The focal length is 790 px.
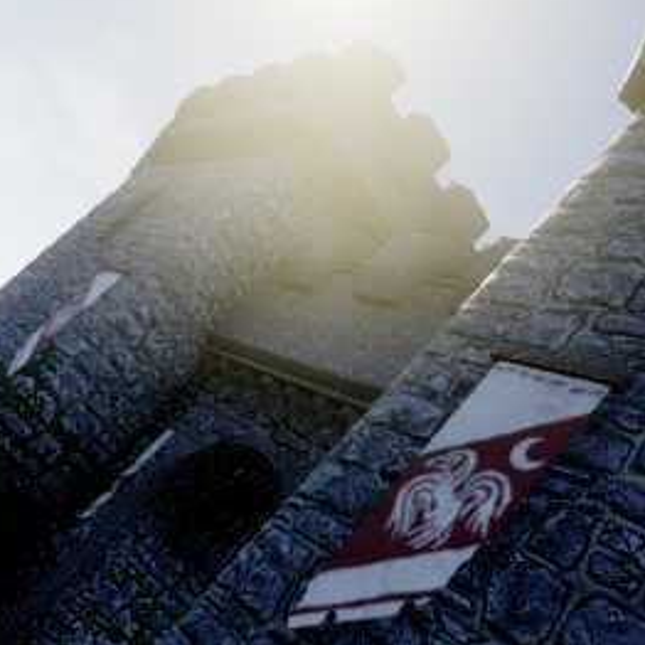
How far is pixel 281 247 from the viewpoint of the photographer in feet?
69.1

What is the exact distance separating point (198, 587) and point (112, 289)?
7590 mm

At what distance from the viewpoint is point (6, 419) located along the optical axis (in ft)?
57.7

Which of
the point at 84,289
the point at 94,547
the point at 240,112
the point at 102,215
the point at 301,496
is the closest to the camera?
the point at 301,496

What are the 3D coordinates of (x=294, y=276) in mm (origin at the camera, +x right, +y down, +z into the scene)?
(-772, -1138, 19200)

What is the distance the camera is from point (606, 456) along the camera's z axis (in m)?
7.78

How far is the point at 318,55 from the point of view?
2300cm

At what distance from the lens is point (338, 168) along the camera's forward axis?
21.3 m

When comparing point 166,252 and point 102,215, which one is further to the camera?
point 102,215

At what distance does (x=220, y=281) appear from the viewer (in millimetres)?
20154

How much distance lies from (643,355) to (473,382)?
191 cm

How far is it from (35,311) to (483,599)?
18038 mm

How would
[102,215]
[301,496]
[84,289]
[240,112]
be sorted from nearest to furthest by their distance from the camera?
[301,496] → [84,289] → [240,112] → [102,215]

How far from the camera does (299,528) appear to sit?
30.3 feet

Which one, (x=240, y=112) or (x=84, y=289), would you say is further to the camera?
(x=240, y=112)

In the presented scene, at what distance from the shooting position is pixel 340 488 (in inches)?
370

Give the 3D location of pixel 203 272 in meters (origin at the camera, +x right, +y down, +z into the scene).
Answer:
(-3.12, -1.31, 19.84)

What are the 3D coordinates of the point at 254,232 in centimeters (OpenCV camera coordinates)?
(-186, -239, 2053)

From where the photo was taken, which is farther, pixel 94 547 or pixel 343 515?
pixel 94 547

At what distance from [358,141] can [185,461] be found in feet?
32.7

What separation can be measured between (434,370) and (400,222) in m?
12.9

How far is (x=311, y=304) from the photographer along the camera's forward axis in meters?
18.4

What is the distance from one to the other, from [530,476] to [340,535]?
2181 mm
